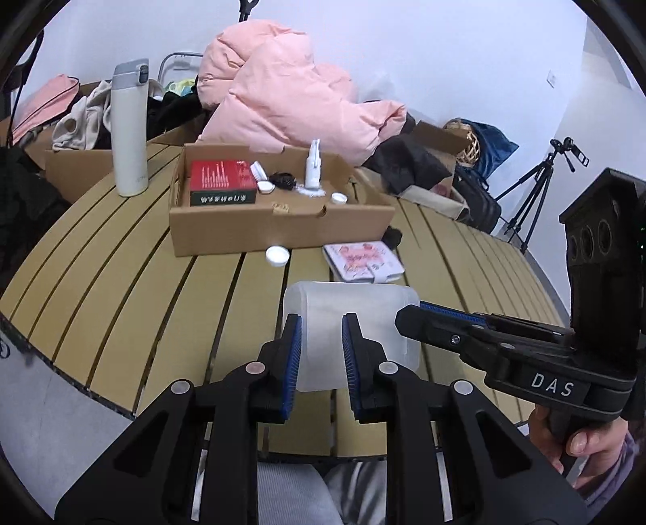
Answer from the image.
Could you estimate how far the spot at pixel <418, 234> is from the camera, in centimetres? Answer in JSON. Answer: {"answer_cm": 46.7}
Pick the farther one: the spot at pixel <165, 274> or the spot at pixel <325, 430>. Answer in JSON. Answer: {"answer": "spot at pixel <165, 274>"}
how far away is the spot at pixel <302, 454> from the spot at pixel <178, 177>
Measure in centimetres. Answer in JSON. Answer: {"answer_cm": 38.0}
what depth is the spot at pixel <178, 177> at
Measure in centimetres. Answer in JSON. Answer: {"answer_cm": 31.8}
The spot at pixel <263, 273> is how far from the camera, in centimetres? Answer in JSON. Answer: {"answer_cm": 28.8}
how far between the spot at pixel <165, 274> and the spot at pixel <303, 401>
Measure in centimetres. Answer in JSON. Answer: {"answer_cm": 19.8}
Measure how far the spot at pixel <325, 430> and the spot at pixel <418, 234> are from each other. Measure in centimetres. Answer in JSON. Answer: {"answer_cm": 39.8}
